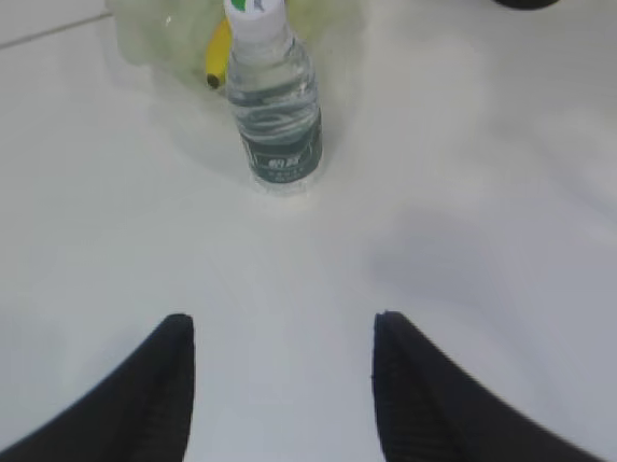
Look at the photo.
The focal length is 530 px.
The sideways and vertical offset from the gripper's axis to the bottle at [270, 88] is 5 mm to the left and 27 mm up.
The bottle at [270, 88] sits 223 mm from the gripper's fingertips.
